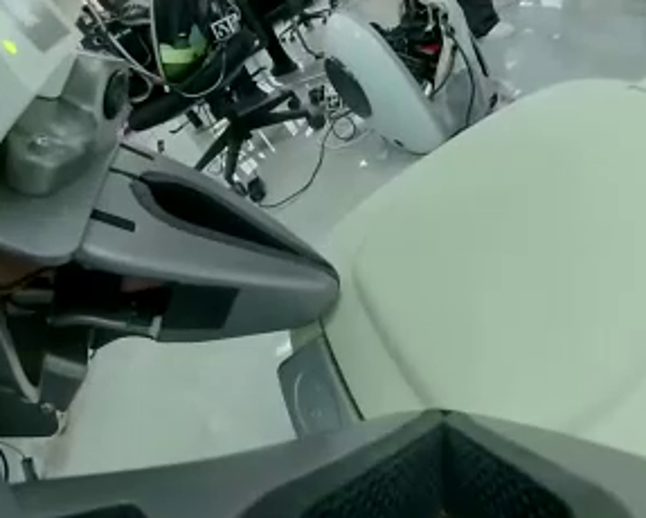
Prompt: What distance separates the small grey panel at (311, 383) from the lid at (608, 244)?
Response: 0.140 m

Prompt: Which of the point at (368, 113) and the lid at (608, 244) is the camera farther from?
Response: The point at (368, 113)

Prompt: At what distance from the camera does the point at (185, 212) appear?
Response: 0.151 m

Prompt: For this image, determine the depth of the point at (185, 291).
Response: 0.117 m

